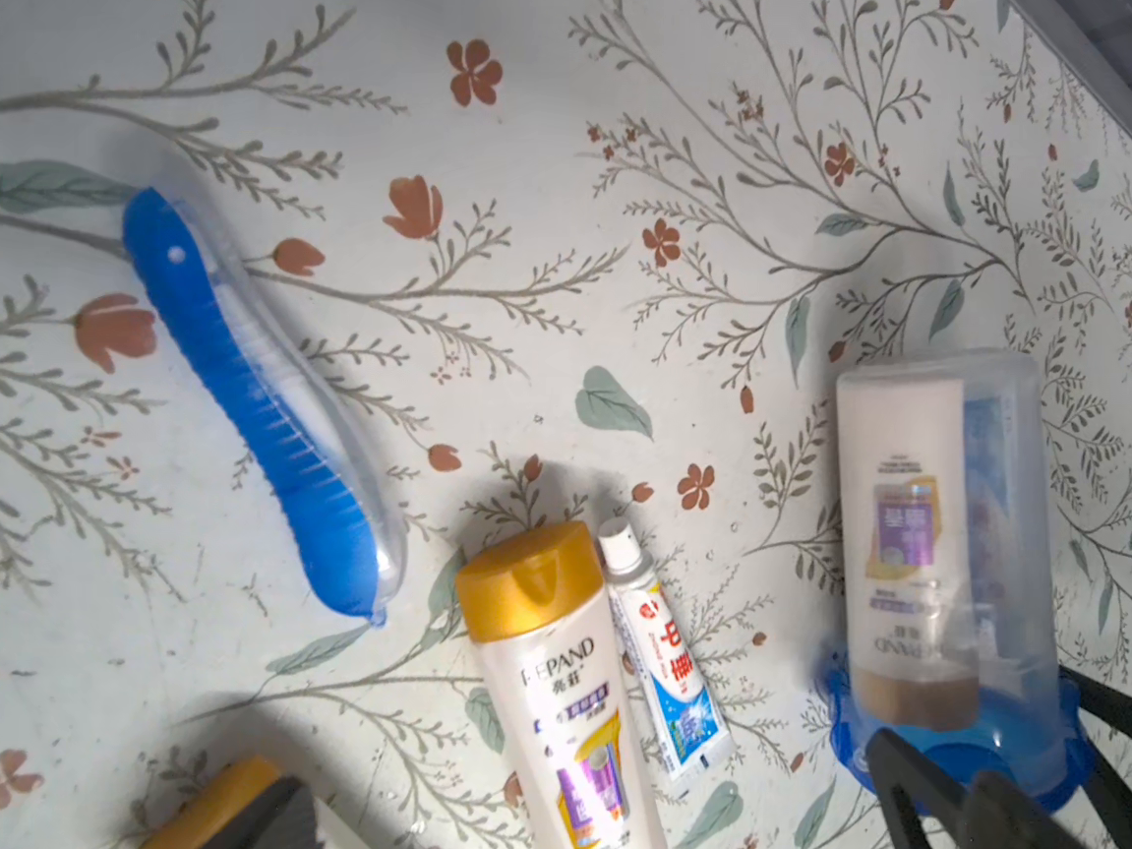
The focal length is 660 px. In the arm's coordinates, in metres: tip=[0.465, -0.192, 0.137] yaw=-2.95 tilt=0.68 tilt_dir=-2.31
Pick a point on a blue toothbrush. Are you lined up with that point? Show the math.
Blue toothbrush: pixel (262, 393)
Going straight down, the gripper lands at: (414, 591)
Error right in the picture ≈ -0.036 m
Error up in the picture ≈ 0.054 m
Picture right, in the arm's axes = (cos(yaw), sin(yaw)) = (cos(-2.95), sin(-2.95)) = (-0.982, -0.190)
Picture up, in the arm's axes = (-sin(yaw), cos(yaw)) = (0.190, -0.982)
Move = error right * picture right + error up * picture up = -0.036 * (-0.982, -0.190) + 0.054 * (0.190, -0.982) = (0.046, -0.046) m
Goal = tip + move = (0.465, -0.192) + (0.046, -0.046) = (0.511, -0.238) m
Distance to move = sqrt(0.046^2 + (-0.046)^2) = 0.065 m
Lined up (within 0.02 m)? 0.065 >= 0.02, so no
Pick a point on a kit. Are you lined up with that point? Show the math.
Kit: pixel (903, 495)
Going straight down, the gripper lands at: (414, 591)
Error right in the picture ≈ 0.149 m
Error up in the picture ≈ 0.020 m
Picture right, in the arm's axes = (cos(yaw), sin(yaw)) = (cos(-2.95), sin(-2.95)) = (-0.982, -0.190)
Picture up, in the arm's axes = (-sin(yaw), cos(yaw)) = (0.190, -0.982)
Move = error right * picture right + error up * picture up = 0.149 * (-0.982, -0.190) + 0.020 * (0.190, -0.982) = (-0.143, -0.048) m
Goal = tip + move = (0.465, -0.192) + (-0.143, -0.048) = (0.322, -0.240) m
Distance to move = sqrt((-0.143)^2 + (-0.048)^2) = 0.151 m
Lined up (within 0.02 m)? 0.151 >= 0.02, so no
